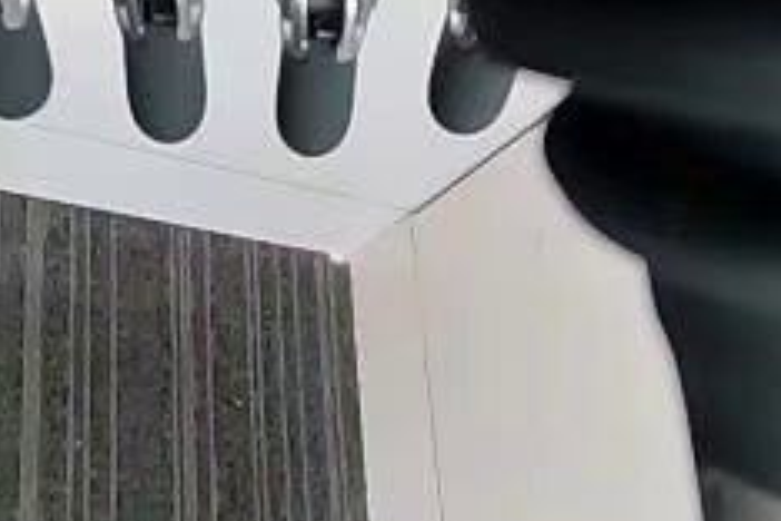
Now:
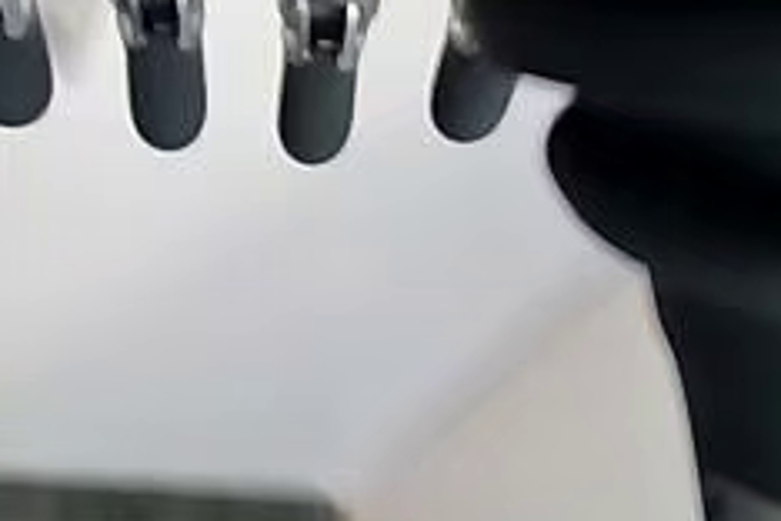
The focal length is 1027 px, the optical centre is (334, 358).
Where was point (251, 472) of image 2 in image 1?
[262, 228]
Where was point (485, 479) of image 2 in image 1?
[546, 240]
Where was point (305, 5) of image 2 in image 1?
on the gripper
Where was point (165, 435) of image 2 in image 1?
[180, 172]
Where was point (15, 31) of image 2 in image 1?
on the gripper
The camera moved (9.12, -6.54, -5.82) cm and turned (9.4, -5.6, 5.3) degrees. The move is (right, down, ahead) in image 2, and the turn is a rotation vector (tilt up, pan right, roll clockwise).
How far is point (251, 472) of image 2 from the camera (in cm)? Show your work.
Match in image 1: (262, 228)
Lens distortion: small
Without the rotation = (262, 228) rotated by (-9.4, 5.6, -5.3) degrees = (359, 400)
Parallax in x = 359 - 251 = 108 px
Pixels from centre = 359 - 334 = 25 px
Depth = (focal length × move right - pixels from centre × move ahead) / parallax = (1027 × 9.12 - 25 × (-5.82)) / 108 = (9366.24 - (-145.5)) / 108 = 9511.74 / 108 = 88.1 cm
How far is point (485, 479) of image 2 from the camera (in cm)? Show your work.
Match in image 1: (546, 240)
Lens distortion: small
Without the rotation = (546, 240) rotated by (-9.4, 5.6, -5.3) degrees = (647, 384)
Parallax in x = 647 - 485 = 162 px
Pixels from centre = 647 - 334 = 313 px
Depth = (focal length × move right - pixels from centre × move ahead) / parallax = (1027 × 9.12 - 313 × (-5.82)) / 162 = (9366.24 - (-1821.66)) / 162 = 11187.9 / 162 = 69.1 cm
